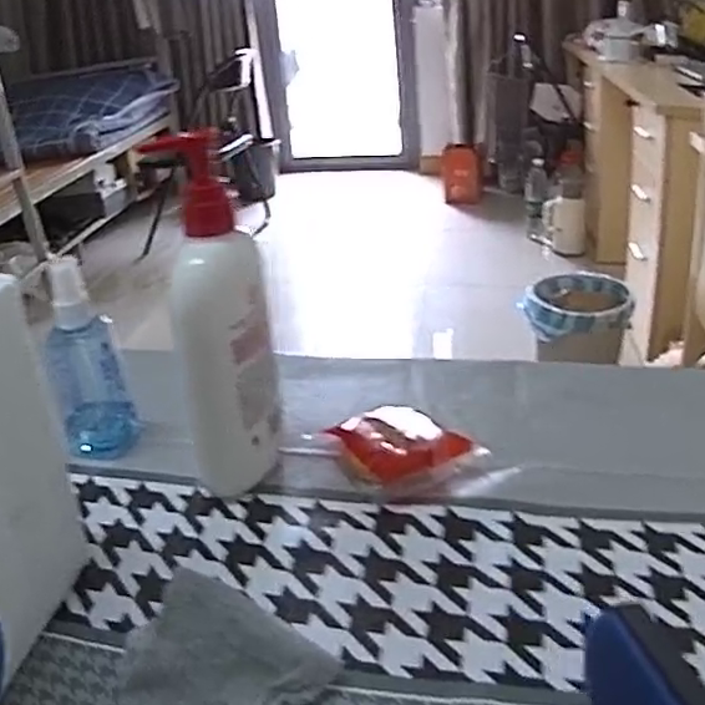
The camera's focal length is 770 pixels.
Shifting the blue spray bottle at (87, 376) onto where the white pump bottle at (224, 358) is means going, along the camera's axes, 9.3 centimeters to the right, 0.7 centimeters up and 7.4 centimeters back.
The red snack packet at (399, 451), compared to the white pump bottle at (224, 358), appears on the right side in the image.
